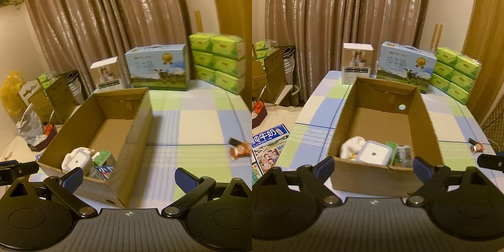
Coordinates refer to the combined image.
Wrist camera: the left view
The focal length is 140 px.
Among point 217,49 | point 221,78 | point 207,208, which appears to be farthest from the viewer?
point 221,78

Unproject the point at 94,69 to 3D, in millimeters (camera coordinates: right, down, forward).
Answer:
(-151, -270, 651)

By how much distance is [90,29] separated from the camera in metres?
1.346

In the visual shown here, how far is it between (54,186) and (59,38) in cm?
198.4

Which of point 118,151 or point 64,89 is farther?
point 64,89

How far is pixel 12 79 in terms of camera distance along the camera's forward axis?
1177 mm

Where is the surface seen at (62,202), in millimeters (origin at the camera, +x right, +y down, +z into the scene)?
(-32, 38, 61)

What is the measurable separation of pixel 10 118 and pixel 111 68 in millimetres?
1488

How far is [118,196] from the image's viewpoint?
0.844ft

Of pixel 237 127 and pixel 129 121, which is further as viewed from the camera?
pixel 129 121

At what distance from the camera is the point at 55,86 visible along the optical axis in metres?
1.244

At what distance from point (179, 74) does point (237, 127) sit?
1.091 feet

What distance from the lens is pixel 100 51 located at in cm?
150.2

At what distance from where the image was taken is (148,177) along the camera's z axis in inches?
13.84

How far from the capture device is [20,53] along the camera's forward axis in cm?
133.8

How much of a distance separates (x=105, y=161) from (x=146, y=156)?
12.0 cm

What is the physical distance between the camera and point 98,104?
0.560m
